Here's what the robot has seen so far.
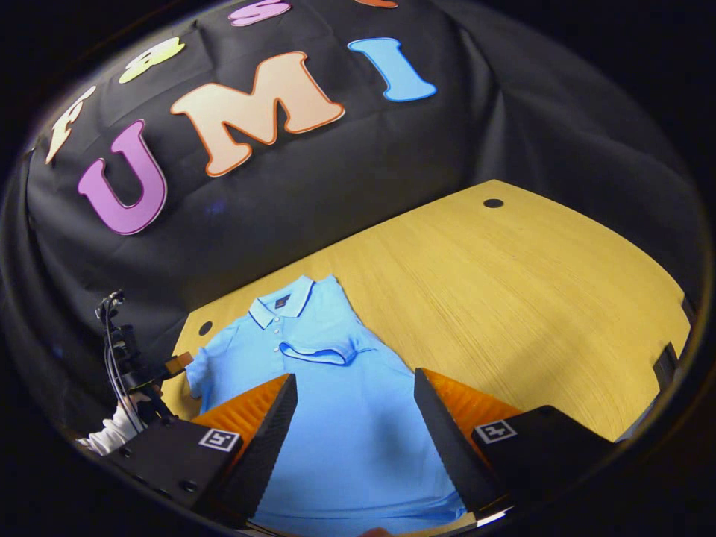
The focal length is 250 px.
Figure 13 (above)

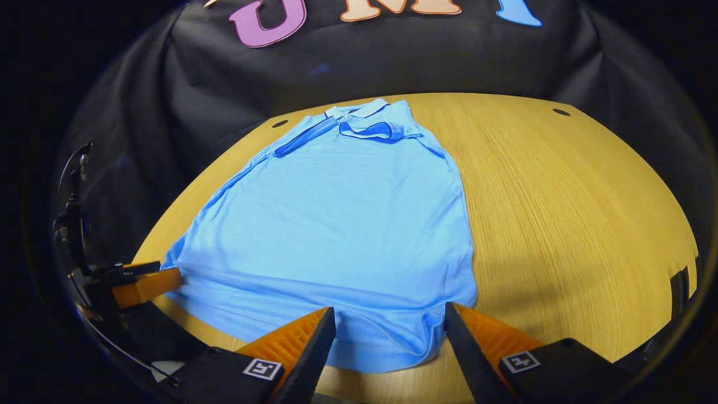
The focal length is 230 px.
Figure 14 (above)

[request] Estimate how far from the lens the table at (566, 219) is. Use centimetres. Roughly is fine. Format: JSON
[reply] {"value_cm": 14}
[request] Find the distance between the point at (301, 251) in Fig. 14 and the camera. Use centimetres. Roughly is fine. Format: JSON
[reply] {"value_cm": 20}
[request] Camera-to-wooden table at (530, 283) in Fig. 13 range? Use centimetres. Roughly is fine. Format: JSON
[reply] {"value_cm": 30}
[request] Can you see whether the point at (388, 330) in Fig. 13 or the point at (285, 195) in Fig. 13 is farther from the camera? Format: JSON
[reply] {"value": "point at (285, 195) in Fig. 13"}
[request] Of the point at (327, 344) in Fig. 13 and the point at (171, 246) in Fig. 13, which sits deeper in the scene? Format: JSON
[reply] {"value": "point at (171, 246) in Fig. 13"}
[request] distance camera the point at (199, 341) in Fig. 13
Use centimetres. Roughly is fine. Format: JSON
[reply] {"value_cm": 48}
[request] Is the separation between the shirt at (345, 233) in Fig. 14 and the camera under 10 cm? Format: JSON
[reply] {"value": false}
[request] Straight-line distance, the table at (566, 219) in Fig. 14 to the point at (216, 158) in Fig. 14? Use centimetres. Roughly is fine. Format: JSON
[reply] {"value_cm": 108}
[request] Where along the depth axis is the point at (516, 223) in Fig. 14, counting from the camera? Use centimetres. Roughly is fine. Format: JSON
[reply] {"value_cm": 16}
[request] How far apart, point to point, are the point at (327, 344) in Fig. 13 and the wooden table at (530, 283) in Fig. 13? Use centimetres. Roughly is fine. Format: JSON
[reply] {"value_cm": 34}
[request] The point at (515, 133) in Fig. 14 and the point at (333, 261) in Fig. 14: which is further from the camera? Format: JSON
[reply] {"value": "point at (515, 133) in Fig. 14"}
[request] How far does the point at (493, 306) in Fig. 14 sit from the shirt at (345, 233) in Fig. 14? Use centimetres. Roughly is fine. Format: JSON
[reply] {"value_cm": 14}
